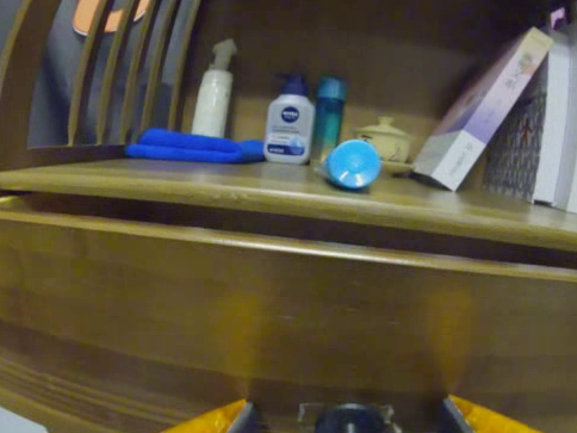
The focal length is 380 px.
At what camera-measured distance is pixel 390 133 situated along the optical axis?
1.445ft

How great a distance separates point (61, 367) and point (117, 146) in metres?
0.321

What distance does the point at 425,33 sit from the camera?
48.4 centimetres

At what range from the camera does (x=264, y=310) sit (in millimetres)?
126

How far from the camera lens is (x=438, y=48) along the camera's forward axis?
48.5 centimetres

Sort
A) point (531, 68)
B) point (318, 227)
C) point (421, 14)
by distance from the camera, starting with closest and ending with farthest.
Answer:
point (318, 227), point (531, 68), point (421, 14)

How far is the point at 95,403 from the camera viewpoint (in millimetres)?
148

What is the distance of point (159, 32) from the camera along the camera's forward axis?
0.435 meters

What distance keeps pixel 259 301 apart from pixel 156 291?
0.125 ft

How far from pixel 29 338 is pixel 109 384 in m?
0.051

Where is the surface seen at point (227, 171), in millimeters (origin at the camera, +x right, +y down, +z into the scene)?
(-52, -44, 316)

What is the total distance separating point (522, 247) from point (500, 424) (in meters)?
0.120

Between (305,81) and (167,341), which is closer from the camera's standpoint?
(167,341)

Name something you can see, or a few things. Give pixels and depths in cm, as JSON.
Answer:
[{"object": "blue cloth", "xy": [188, 146], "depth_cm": 41.7}, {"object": "lotion bottle", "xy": [290, 122], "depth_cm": 49.4}, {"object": "countertop", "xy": [242, 184], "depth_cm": 22.2}, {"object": "spray bottle", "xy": [213, 92], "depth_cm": 49.7}, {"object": "small pot", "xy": [386, 138], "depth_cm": 44.2}]

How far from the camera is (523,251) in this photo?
0.182m

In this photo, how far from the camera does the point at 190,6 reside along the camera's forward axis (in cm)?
48.5

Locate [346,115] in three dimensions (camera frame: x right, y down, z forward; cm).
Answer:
(7.8, -16.8, 52.9)

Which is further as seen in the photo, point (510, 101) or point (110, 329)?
point (510, 101)
